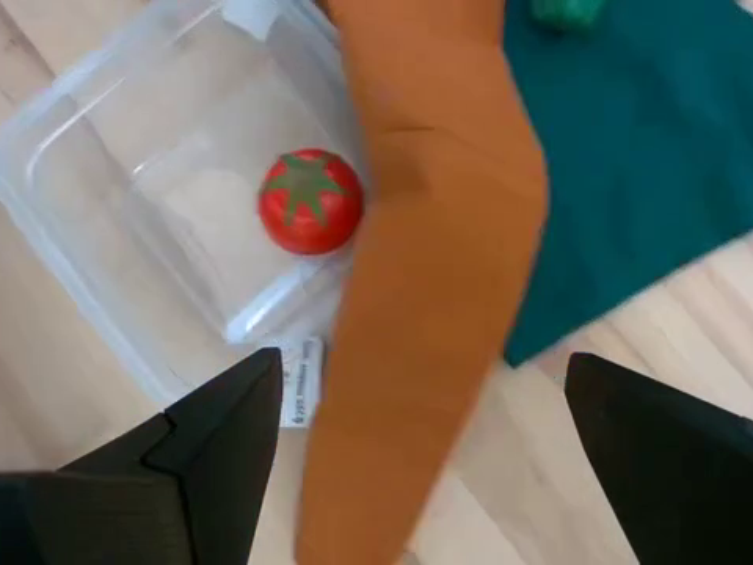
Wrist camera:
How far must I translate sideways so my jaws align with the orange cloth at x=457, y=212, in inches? right 0.9 in
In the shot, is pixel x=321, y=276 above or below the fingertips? above
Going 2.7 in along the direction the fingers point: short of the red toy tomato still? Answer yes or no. yes
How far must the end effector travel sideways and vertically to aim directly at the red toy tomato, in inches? left 1.6 in / up 0.4 in
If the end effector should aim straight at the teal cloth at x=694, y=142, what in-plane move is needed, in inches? right 6.7 in / up 1.3 in
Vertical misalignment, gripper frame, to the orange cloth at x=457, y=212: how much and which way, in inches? up 0.4 in
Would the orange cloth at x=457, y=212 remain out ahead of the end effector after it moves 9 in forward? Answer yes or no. no
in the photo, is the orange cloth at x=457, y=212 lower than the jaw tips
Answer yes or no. no
